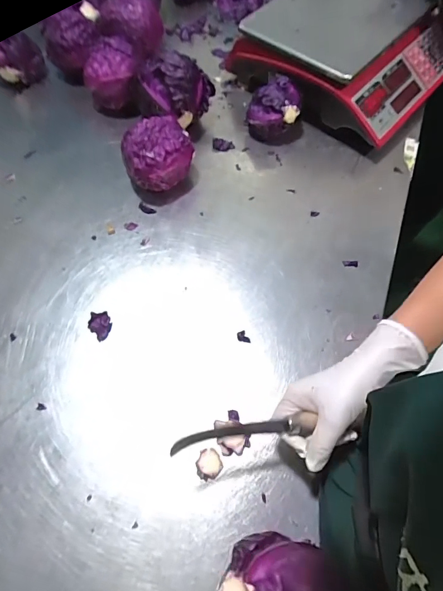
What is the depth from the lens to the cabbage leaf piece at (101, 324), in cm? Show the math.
Edge pixels: (100, 312), (100, 342)
Actual size across the view ≈ 3.7 cm
Apparent size = 342 - 312 = 30 px
Focal length ≈ 370 px
Depth = focal length · actual size / apparent size = 370 · 3.7 / 30 = 45.6 cm
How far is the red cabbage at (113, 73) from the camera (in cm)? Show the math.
Edge pixels: (111, 36), (111, 111)
Actual size across the view ≈ 12.2 cm
Apparent size = 111 - 36 = 75 px
Depth = focal length · actual size / apparent size = 370 · 12.2 / 75 = 60.2 cm
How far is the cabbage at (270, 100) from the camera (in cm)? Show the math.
Edge pixels: (272, 76), (272, 130)
Actual size across the view ≈ 8.8 cm
Apparent size = 130 - 76 = 54 px
Depth = focal length · actual size / apparent size = 370 · 8.8 / 54 = 60.3 cm
